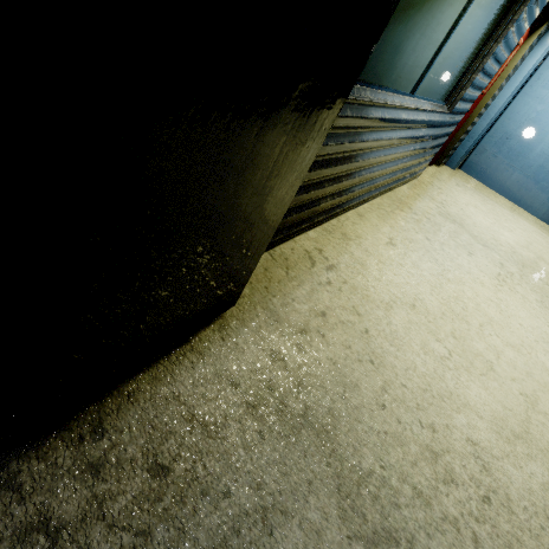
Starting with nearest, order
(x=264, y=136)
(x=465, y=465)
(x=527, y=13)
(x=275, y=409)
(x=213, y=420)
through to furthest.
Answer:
1. (x=264, y=136)
2. (x=213, y=420)
3. (x=275, y=409)
4. (x=465, y=465)
5. (x=527, y=13)

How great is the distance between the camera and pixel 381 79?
2.33 meters

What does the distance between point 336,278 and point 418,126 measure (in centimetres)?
184

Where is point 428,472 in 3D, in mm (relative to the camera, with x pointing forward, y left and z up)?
(1659, -656, -843)

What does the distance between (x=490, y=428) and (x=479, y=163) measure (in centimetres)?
699

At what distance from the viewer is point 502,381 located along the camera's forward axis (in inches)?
96.7

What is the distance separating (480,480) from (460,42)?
3.25 meters

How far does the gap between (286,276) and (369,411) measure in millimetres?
878

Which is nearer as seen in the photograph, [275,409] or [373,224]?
[275,409]

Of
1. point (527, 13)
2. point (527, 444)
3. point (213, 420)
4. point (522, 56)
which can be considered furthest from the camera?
point (522, 56)

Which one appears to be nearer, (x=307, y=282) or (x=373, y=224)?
(x=307, y=282)

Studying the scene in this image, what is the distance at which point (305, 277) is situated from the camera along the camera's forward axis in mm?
2358

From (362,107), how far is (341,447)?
5.52 ft

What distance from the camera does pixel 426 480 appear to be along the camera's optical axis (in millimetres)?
1622

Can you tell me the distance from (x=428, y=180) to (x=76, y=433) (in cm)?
587

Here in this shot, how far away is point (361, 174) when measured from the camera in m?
2.95

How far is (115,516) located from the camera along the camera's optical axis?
41.9 inches

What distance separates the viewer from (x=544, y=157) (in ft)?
23.1

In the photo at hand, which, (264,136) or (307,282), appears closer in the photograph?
(264,136)

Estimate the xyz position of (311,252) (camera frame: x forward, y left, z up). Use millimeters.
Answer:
(2619, -254, 153)

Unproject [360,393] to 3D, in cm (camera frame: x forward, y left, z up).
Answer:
(183, -40, -56)

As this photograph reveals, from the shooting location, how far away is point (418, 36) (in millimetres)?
2321

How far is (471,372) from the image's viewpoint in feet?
7.81
